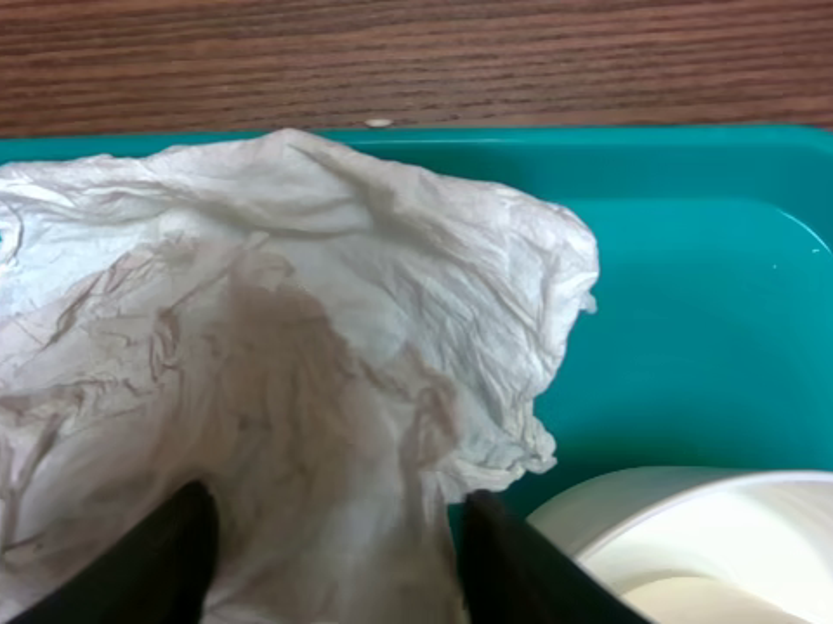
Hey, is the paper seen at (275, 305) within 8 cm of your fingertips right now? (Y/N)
Y
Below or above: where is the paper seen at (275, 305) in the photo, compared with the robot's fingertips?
above
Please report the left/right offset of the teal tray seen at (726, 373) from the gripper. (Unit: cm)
right by 9.9 cm
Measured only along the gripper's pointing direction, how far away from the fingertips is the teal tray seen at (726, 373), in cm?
approximately 5.0 cm
